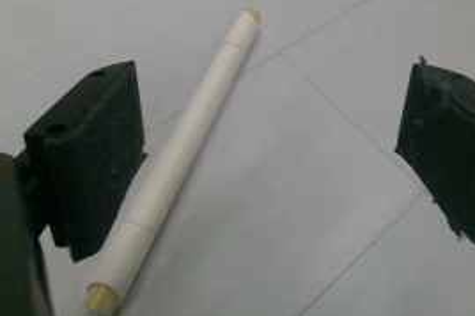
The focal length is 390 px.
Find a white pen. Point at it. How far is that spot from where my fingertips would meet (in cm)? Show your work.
Where the fingertips would meet: at (263, 107), depth ≈ 10.8 cm
White pen: at (181, 151), depth ≈ 15.0 cm
Forward = object depth - fingertip depth = 15.0 - 10.8 = 4.2 cm
Right of the fingertips ≈ -3.0 cm
Down from the fingertips ≈ 1.5 cm
Distance = sqrt(forward^2 + right^2 + down^2) = sqrt(4.2^2 + (-3.0)^2 + 1.5^2) = 5.4 cm
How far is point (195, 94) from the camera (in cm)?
16.4
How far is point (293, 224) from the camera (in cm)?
14.7
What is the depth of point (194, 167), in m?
0.156
